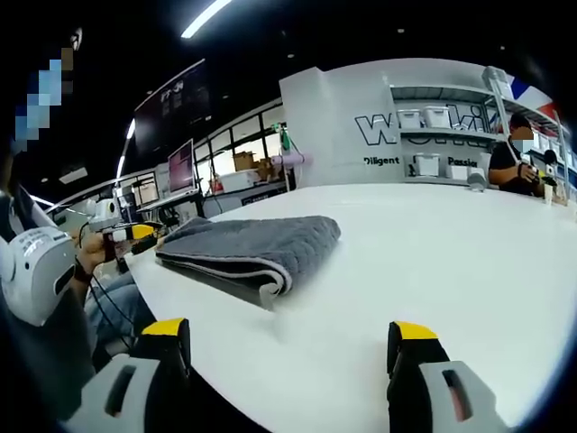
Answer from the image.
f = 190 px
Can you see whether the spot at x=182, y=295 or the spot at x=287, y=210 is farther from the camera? spot at x=287, y=210
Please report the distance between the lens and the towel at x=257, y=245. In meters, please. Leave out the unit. 0.245
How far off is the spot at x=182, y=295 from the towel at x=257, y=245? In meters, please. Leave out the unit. 0.129
